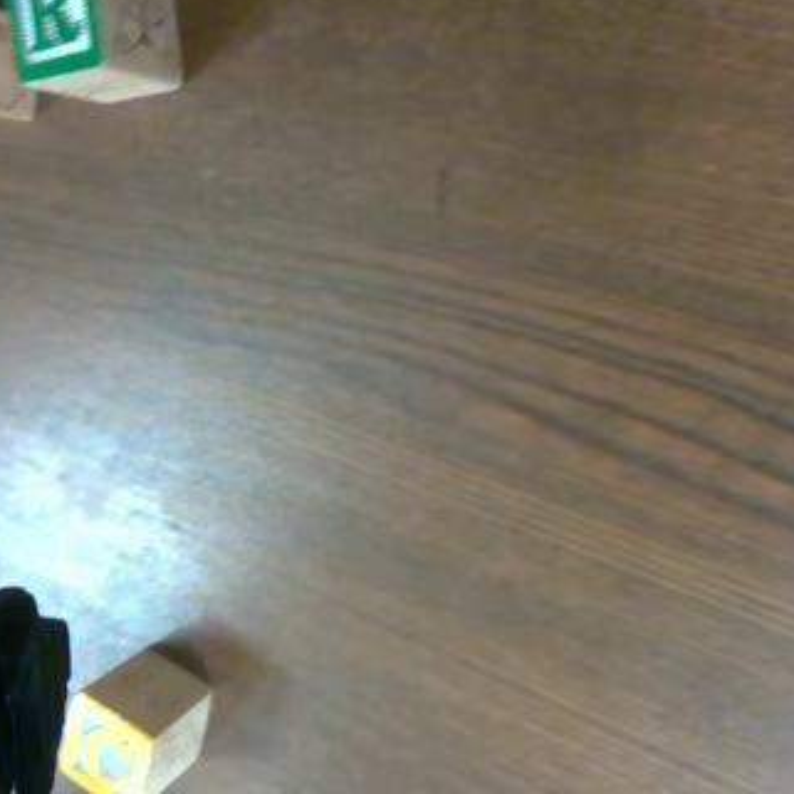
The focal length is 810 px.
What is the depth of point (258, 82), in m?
0.219
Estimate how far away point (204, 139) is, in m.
0.228
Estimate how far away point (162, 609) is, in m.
0.259
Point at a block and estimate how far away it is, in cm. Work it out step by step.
Position in the image: (95, 35)
Endpoints: (12, 38), (173, 11)
Size in pixels = √((173 - 12)² + (38 - 11)²) = 163 px
Physical size ≈ 4.2 cm
Distance from the camera = focal length · physical size / size in pixels = 810 · 4.2 / 163 = 20.9 cm
